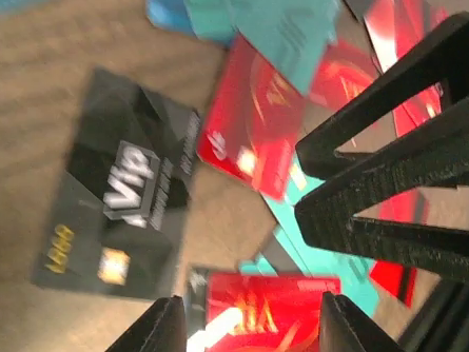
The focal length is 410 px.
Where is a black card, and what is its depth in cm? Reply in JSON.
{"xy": [112, 242], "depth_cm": 15.5}
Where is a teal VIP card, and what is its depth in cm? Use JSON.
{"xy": [290, 19], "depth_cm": 23.8}
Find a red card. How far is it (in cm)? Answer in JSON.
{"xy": [254, 119], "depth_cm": 20.9}
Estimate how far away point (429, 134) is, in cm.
10.4
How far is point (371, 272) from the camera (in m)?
0.249
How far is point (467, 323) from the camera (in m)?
0.310
